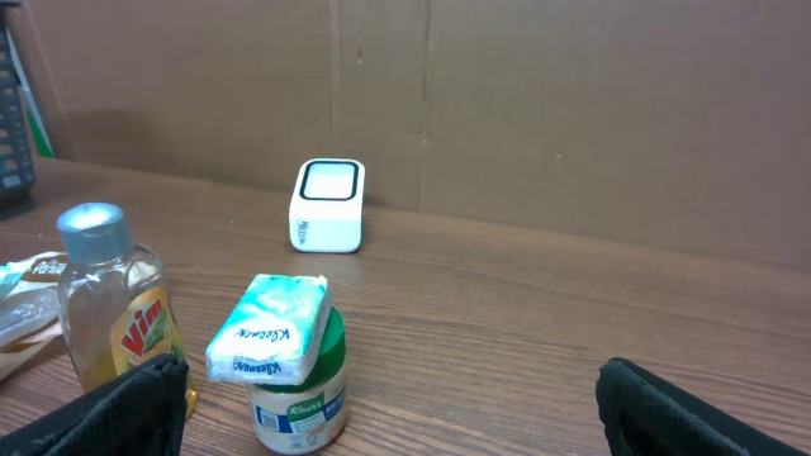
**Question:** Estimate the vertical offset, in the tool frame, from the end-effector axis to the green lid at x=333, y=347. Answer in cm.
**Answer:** You'd move 10.1 centimetres down.

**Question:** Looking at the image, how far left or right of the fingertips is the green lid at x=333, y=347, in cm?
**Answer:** Something like 4.2 centimetres left.

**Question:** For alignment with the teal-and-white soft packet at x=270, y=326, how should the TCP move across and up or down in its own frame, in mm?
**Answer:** Shift 72 millimetres left and 70 millimetres down.

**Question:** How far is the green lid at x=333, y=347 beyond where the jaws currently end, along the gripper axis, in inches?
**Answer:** Roughly 5.0 inches.

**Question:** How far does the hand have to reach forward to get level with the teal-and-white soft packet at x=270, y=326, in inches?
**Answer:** Still 4.2 inches.

